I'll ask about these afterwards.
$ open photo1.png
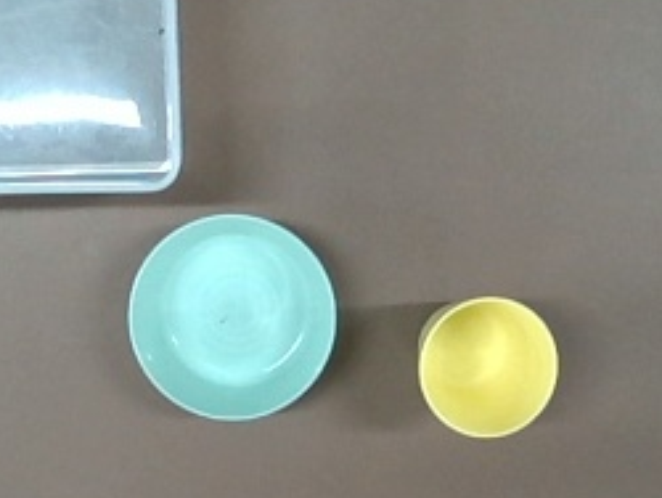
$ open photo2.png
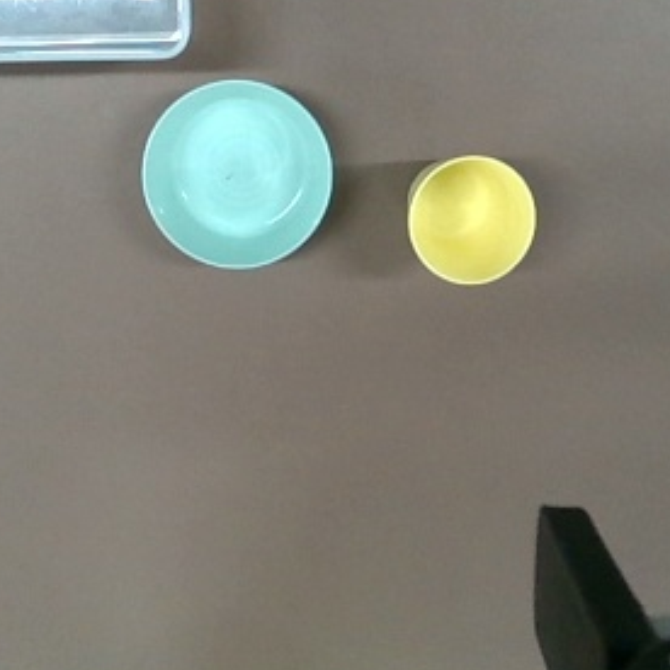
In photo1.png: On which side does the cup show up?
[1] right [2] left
[1] right
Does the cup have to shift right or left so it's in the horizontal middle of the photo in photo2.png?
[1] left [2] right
[1] left
